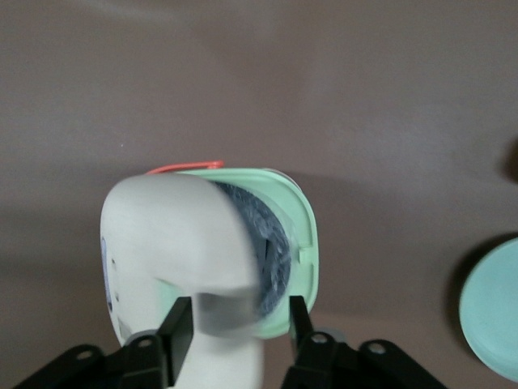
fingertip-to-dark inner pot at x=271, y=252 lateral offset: right 1.7cm
